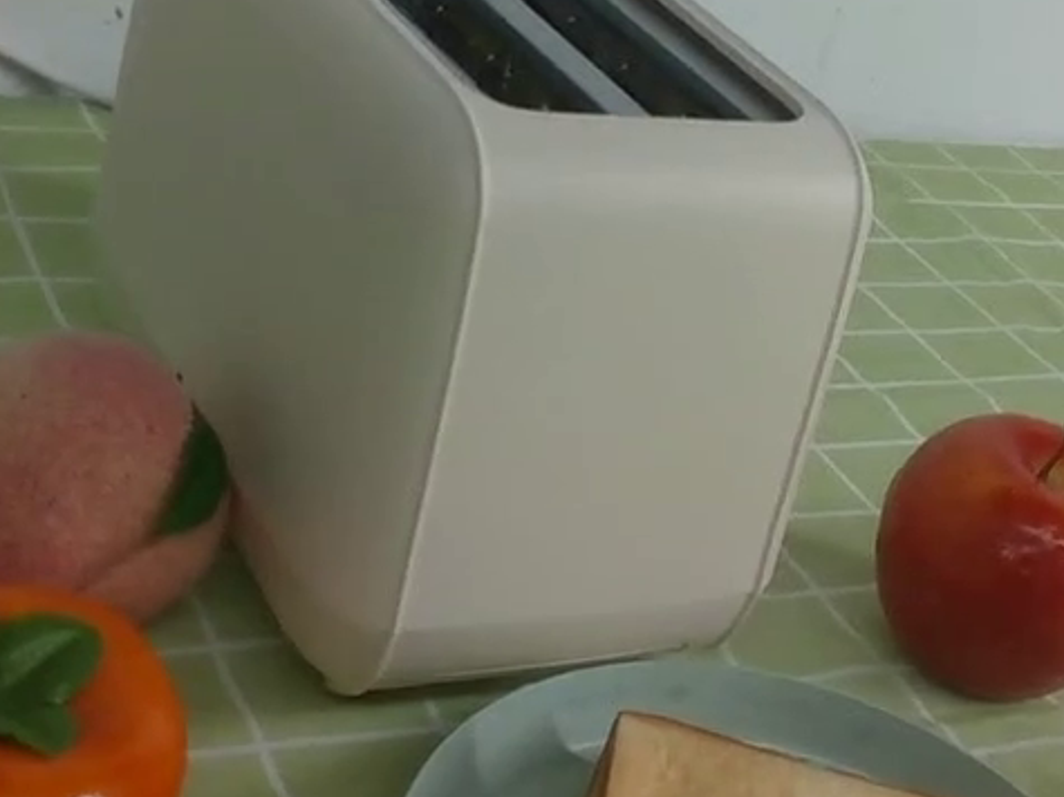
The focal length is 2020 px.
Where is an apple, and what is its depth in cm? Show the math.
Pixel: (1011, 522)
Edges: (1013, 415), (1013, 699)
Apparent span = 699 − 415 = 284 px
Actual span ≈ 8.0 cm
Distance from the camera = focal length × actual span ÷ apparent span = 2020 × 8.0 ÷ 284 = 56.9 cm
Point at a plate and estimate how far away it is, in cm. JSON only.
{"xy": [502, 780], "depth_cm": 49.4}
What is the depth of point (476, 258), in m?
0.434
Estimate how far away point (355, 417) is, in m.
0.463
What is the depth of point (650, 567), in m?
0.511
